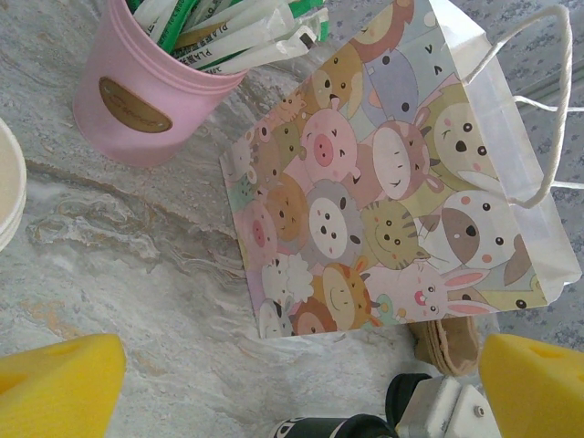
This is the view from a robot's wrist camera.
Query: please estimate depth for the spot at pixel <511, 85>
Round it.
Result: 32 inches.
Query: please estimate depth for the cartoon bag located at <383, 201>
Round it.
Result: 10 inches.
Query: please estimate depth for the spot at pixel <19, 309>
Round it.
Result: 10 inches.
